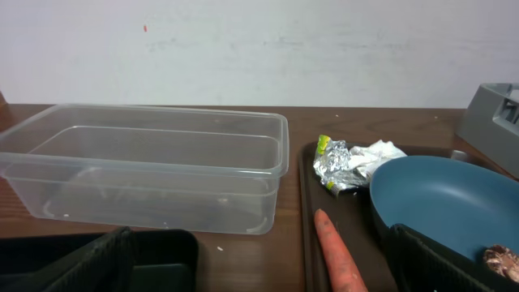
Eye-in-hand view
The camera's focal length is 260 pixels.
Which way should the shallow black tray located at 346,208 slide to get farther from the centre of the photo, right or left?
right
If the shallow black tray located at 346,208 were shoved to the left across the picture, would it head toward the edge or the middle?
the middle
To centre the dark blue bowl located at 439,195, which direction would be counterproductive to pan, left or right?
left
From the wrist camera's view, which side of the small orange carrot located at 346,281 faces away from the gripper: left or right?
right
